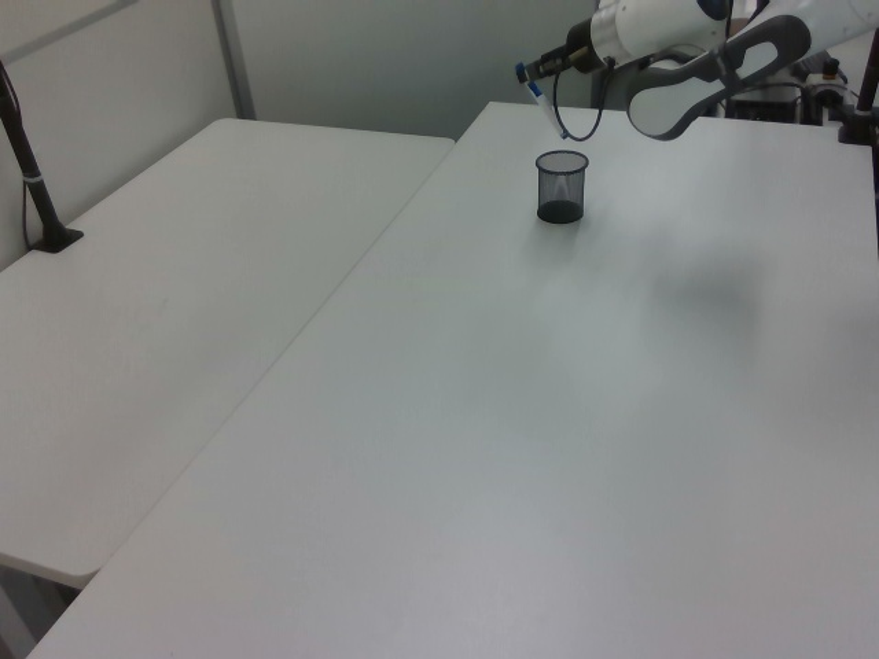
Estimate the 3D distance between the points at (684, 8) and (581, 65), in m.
0.195
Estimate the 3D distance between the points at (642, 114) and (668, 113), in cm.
3.6
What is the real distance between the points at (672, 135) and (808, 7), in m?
0.228
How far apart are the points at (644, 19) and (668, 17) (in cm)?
3.5
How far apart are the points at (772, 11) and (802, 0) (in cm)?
3.5
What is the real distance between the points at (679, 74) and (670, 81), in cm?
1.3
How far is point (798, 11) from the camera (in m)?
0.974
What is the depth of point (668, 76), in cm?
109.0
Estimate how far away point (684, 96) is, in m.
1.085
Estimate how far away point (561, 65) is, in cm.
126.9
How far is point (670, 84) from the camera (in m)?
1.089
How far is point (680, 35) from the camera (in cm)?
112.1
